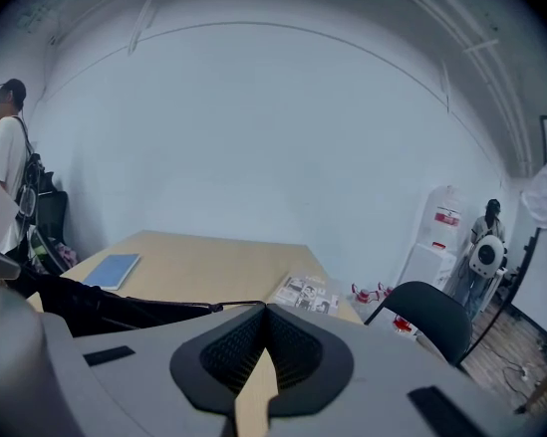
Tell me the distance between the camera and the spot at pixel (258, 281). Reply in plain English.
The depth is 46.5 centimeters.
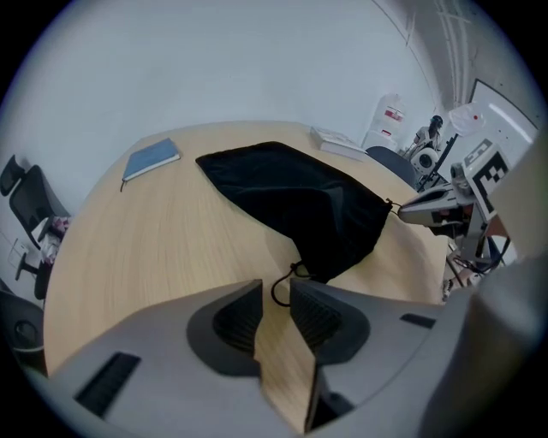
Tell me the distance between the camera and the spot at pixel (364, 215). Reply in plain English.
The depth is 18.3 centimeters.
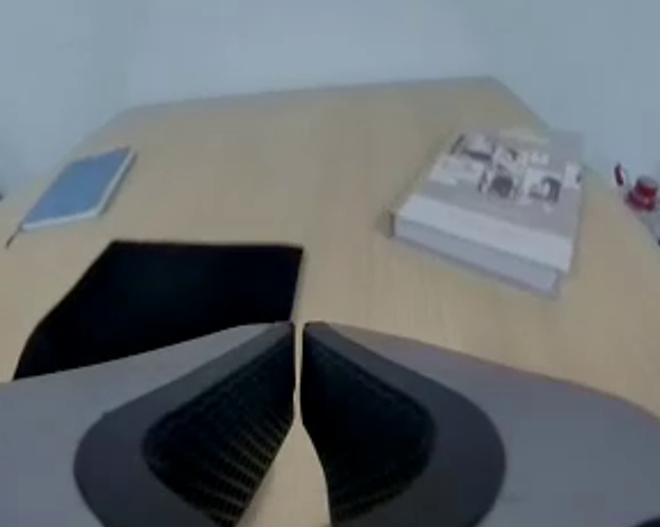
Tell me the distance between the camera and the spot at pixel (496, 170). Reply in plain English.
The depth is 36.6 centimeters.
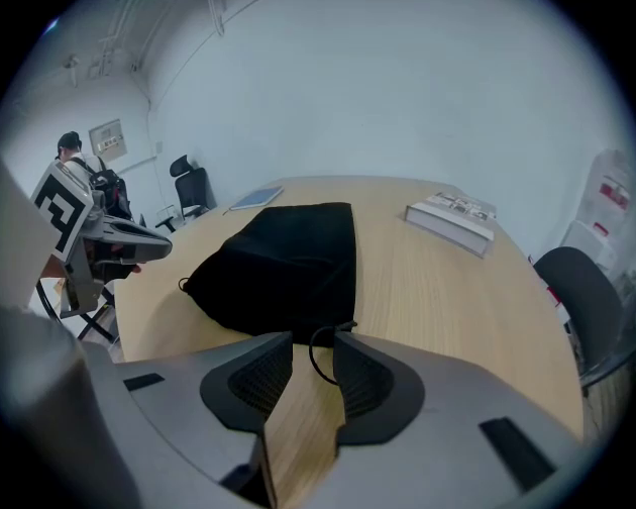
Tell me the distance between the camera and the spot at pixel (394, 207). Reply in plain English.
The depth is 37.1 centimeters.
